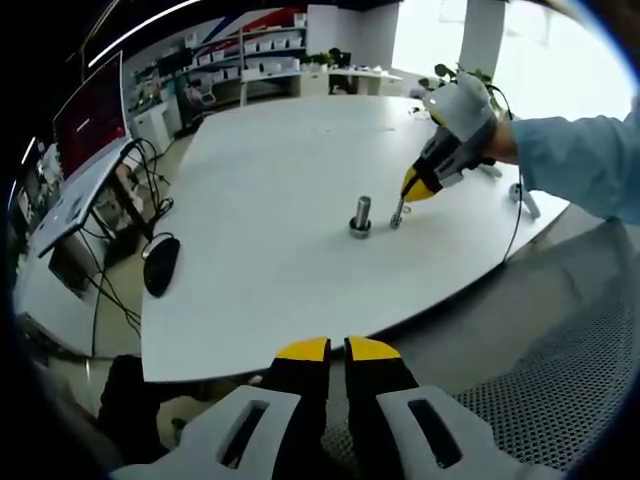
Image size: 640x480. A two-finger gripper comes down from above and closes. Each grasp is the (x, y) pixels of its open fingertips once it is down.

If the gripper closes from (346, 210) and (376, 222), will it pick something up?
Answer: Yes

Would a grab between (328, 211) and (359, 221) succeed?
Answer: No

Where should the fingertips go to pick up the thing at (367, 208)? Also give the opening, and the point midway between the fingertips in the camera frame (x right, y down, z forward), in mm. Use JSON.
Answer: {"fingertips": [[347, 214], [376, 217]], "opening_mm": 44, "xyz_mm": [44, -42, 322]}

